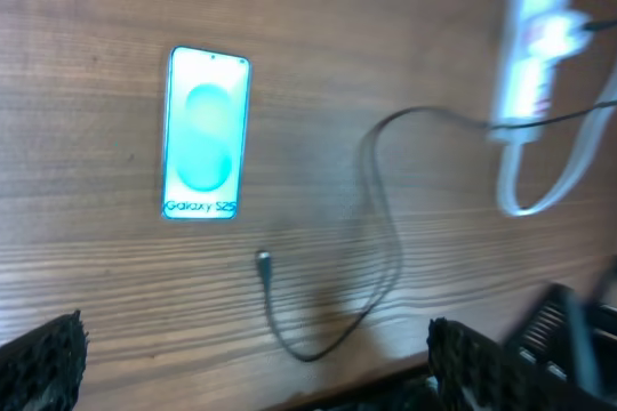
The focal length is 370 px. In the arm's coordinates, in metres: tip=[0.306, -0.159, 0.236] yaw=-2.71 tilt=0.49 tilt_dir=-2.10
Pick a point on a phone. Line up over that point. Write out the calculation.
Phone: pixel (209, 75)
Going straight down, the gripper lands at: (147, 195)
Error right in the picture ≈ 0.054 m
Error up in the picture ≈ 0.102 m
Picture right, in the arm's axes = (cos(yaw), sin(yaw)) = (cos(-2.71), sin(-2.71)) = (-0.908, -0.418)
Picture up, in the arm's axes = (-sin(yaw), cos(yaw)) = (0.418, -0.908)
Move = error right * picture right + error up * picture up = 0.054 * (-0.908, -0.418) + 0.102 * (0.418, -0.908) = (-0.006, -0.115) m
New position = tip + move = (0.306, -0.159) + (-0.006, -0.115) = (0.300, -0.274) m
Distance to move = sqrt((-0.006)^2 + (-0.115)^2) = 0.115 m
Lined up already (within 0.02 m)? 0.115 >= 0.02, so no
